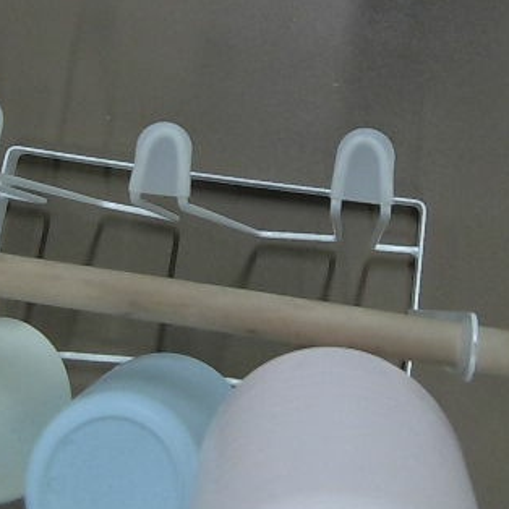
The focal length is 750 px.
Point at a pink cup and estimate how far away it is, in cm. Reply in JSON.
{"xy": [331, 469], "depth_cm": 14.3}
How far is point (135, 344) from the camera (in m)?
0.396
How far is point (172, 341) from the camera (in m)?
0.395
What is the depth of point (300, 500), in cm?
13.8
